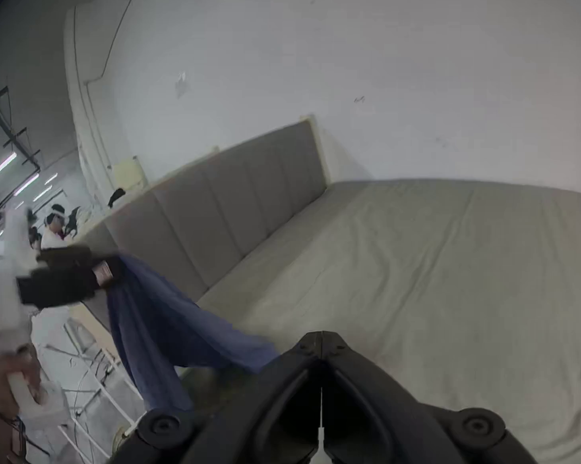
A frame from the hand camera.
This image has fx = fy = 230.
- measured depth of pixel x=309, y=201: 1043 millimetres
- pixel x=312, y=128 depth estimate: 1048 millimetres
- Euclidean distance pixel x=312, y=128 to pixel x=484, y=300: 1017 millimetres
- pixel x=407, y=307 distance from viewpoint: 390 millimetres
